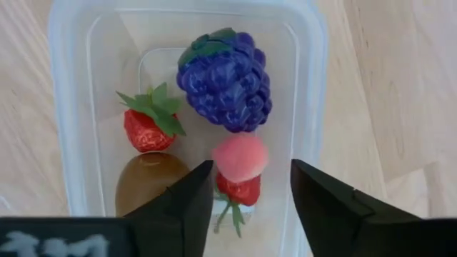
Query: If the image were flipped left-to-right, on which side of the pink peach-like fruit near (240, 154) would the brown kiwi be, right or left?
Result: right
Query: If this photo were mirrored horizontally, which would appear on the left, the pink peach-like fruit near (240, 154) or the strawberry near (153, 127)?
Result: the pink peach-like fruit
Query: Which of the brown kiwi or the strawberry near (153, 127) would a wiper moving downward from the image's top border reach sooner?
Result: the strawberry
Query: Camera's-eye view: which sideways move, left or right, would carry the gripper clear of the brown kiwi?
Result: right
